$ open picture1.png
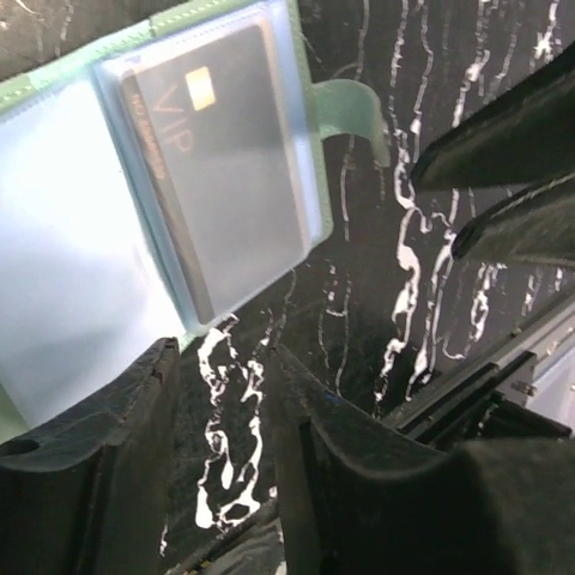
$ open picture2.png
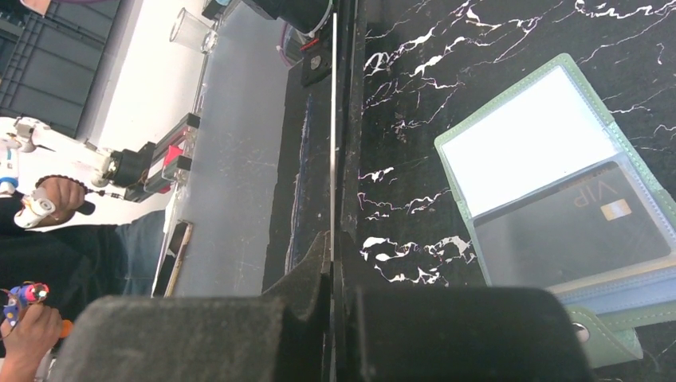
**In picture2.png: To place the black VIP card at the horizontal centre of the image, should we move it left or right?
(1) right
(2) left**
2

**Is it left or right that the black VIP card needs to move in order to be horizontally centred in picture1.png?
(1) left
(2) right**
2

